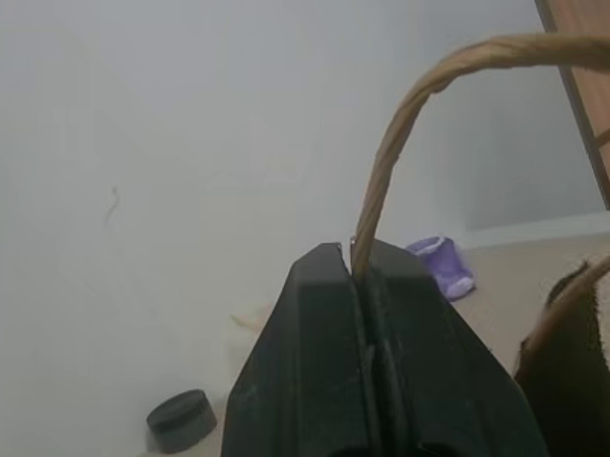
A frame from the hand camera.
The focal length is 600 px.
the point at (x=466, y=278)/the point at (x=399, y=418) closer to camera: the point at (x=399, y=418)
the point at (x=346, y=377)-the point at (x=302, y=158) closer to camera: the point at (x=346, y=377)
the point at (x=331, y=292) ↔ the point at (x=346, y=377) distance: 14 mm
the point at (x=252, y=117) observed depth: 792 mm
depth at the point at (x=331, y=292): 76 mm
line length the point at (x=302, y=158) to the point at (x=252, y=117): 89 mm
